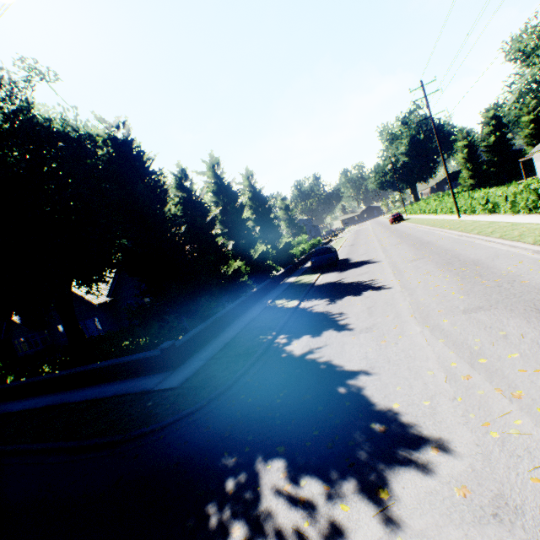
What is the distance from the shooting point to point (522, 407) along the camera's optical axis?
3.47 meters

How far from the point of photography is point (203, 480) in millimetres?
4078

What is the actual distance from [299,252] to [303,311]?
68.7ft

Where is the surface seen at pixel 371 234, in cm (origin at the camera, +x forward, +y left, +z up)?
(3844, -1447, 498)

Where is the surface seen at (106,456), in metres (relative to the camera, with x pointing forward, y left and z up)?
(5.60, 3.39, -3.88)

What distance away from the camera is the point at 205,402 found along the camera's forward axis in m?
6.25

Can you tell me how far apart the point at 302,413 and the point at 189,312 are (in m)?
8.24

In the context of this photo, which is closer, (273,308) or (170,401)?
(170,401)

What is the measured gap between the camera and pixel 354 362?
598cm

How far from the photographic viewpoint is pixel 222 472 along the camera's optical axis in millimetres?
4117

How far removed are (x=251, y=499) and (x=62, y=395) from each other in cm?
1131

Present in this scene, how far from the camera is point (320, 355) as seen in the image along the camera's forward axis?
6891 millimetres

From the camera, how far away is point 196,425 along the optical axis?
5.61m

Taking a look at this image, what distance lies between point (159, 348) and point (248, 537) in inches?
291

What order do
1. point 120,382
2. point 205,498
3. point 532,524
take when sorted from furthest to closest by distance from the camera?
point 120,382 > point 205,498 > point 532,524

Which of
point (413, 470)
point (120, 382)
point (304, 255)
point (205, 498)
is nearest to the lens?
point (413, 470)

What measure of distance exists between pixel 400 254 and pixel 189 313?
42.3 feet

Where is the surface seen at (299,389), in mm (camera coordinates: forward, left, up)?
(5633, -625, -2491)

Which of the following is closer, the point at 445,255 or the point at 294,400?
the point at 294,400

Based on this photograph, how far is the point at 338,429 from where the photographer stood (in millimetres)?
4160

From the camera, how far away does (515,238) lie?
11062 mm

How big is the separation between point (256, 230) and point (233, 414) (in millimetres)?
16942

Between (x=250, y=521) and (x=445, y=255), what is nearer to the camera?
(x=250, y=521)
